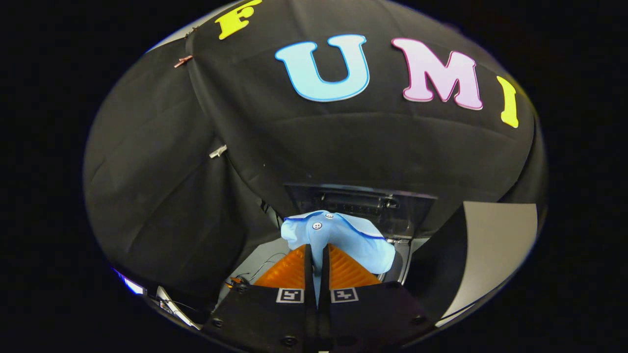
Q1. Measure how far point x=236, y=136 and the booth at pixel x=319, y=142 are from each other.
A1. about 41.5 cm

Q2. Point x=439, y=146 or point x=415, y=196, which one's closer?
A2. point x=415, y=196

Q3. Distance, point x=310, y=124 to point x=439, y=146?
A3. about 53.2 cm

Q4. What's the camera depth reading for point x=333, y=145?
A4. about 63.5 cm

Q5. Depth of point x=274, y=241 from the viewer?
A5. about 125.7 cm

